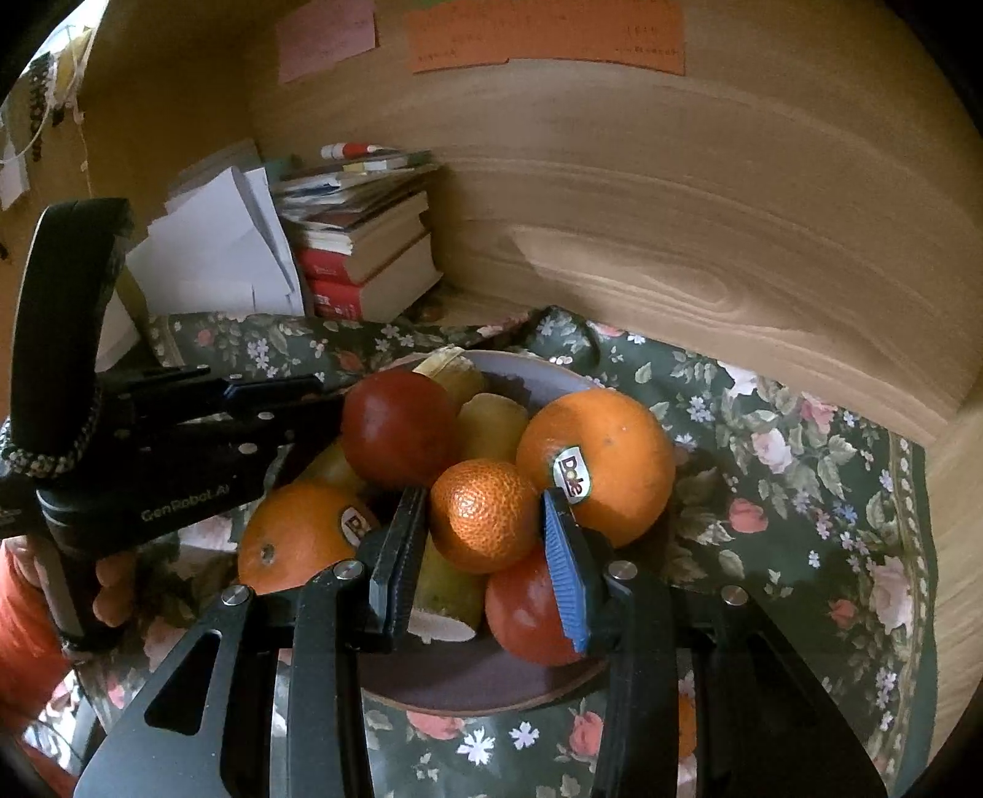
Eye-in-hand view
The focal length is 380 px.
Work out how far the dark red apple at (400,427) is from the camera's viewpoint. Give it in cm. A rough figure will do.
Depth: 13 centimeters.

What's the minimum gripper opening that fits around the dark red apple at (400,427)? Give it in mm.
It's about 44 millimeters across.

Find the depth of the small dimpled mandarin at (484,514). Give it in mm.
Close to 104 millimeters.

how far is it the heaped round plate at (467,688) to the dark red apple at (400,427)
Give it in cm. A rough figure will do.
Best guess: 10 centimeters.

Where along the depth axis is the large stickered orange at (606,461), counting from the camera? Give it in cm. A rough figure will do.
The depth is 13 centimeters.

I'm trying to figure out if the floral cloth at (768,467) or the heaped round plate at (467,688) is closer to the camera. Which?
Should be the heaped round plate.

